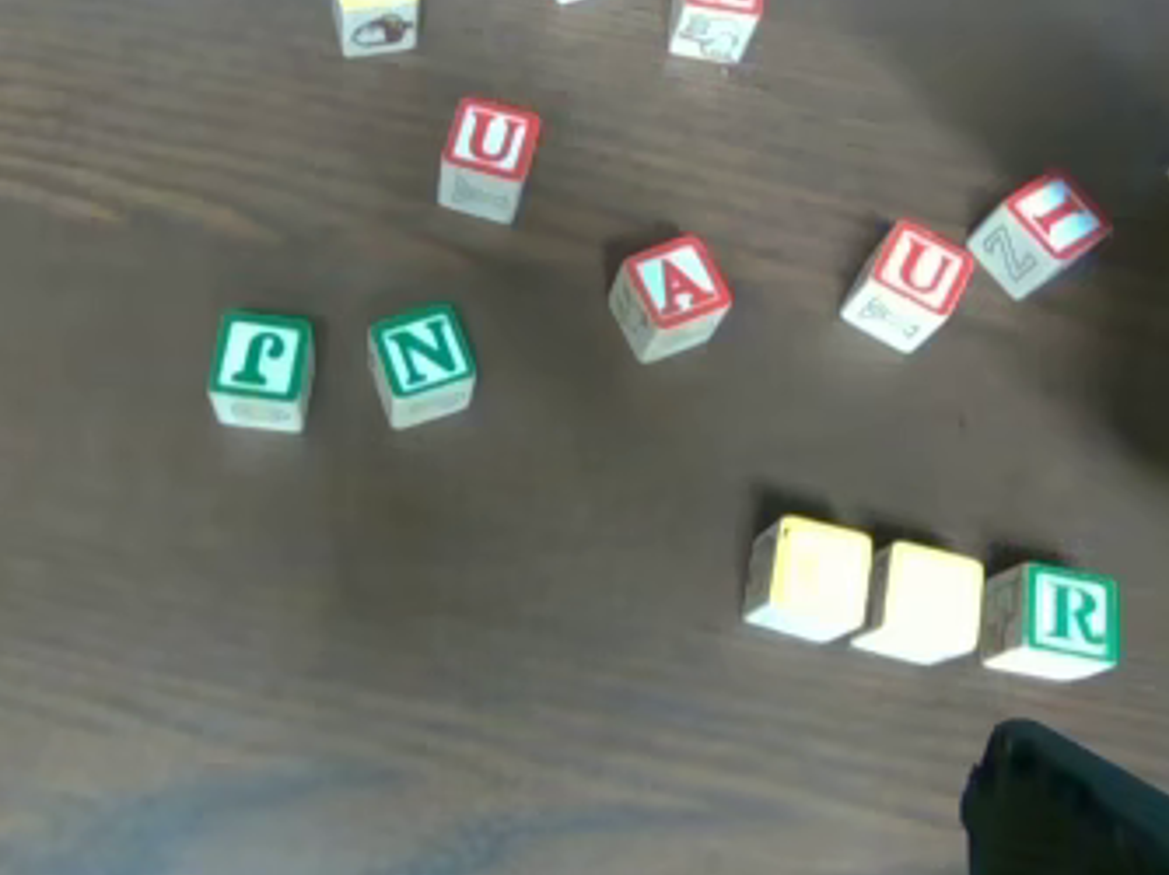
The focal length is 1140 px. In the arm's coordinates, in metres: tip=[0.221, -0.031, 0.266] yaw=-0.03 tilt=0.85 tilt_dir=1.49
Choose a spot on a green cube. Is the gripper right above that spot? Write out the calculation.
Green cube: pixel (1051, 607)
Going straight down, the gripper lands at: (369, 839)
Error right in the picture ~ 0.211 m
Error up in the picture ~ 0.068 m
Picture right, in the arm's axes = (cos(yaw), sin(yaw)) = (cos(-0.03), sin(-0.03)) = (1.000, -0.030)
Picture up, in the arm's axes = (-sin(yaw), cos(yaw)) = (0.030, 1.000)
Move = error right * picture right + error up * picture up = 0.211 * (1.000, -0.030) + 0.068 * (0.030, 1.000) = (0.213, 0.062) m
Goal = tip + move = (0.221, -0.031) + (0.213, 0.062) = (0.434, 0.031) m
Length of the move = sqrt(0.213**2 + 0.062**2) = 0.222 m
Lined up (within 0.02 m)? 0.222 >= 0.02, so no
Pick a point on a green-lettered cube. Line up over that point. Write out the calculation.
Green-lettered cube: pixel (267, 348)
Going straight down, the gripper lands at: (369, 839)
Error right in the picture ~ -0.039 m
Error up in the picture ~ 0.150 m
Picture right, in the arm's axes = (cos(yaw), sin(yaw)) = (cos(-0.03), sin(-0.03)) = (1.000, -0.030)
Picture up, in the arm's axes = (-sin(yaw), cos(yaw)) = (0.030, 1.000)
Move = error right * picture right + error up * picture up = -0.039 * (1.000, -0.030) + 0.150 * (0.030, 1.000) = (-0.035, 0.151) m
Goal = tip + move = (0.221, -0.031) + (-0.035, 0.151) = (0.186, 0.120) m
Length of the move = sqrt((-0.035)**2 + 0.151**2) = 0.155 m
Lined up to begin with (within 0.02 m)? 0.155 >= 0.02, so no
